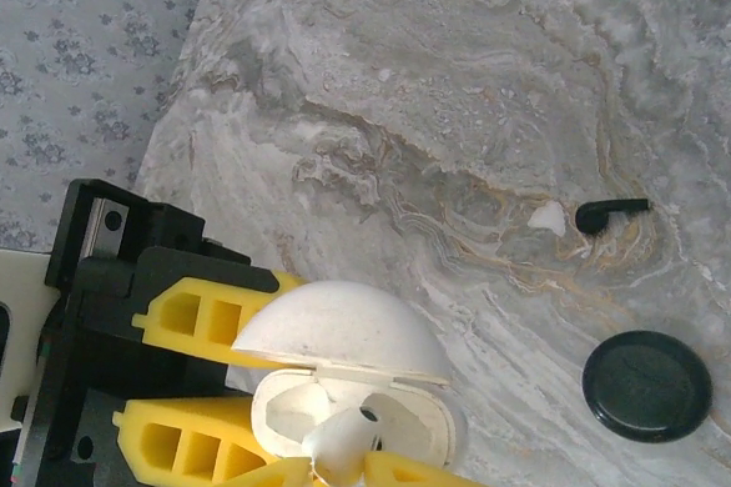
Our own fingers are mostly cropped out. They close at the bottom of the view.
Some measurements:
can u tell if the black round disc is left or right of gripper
It's right for the black round disc.
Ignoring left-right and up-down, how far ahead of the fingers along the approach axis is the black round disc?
About 10.2 cm.
